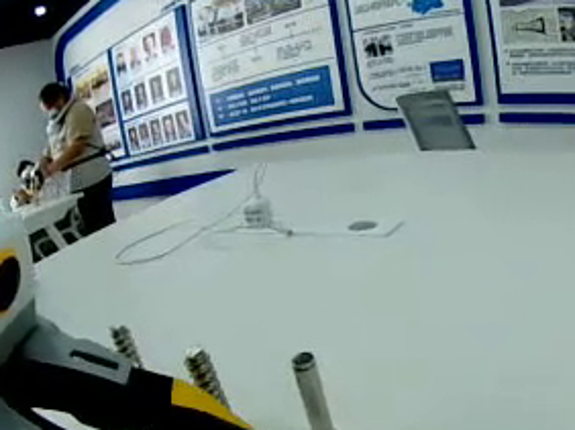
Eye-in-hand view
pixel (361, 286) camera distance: 0.39 m.
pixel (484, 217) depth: 0.50 m.
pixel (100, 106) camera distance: 3.99 m.
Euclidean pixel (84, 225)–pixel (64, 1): 3.10 m.
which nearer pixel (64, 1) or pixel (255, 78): Pixel (255, 78).
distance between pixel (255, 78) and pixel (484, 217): 2.49 m.
